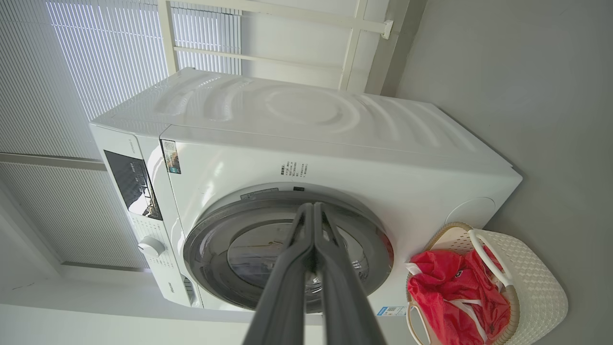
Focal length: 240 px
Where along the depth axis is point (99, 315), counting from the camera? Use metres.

I'd estimate 1.63 metres.

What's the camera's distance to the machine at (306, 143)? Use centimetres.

Maybe 43 centimetres.

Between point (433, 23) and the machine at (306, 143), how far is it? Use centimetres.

They're about 77 centimetres apart.

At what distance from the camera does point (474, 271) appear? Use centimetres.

Roughly 46 centimetres.

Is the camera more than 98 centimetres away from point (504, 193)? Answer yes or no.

no

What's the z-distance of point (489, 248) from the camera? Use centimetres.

I'd say 39 centimetres.

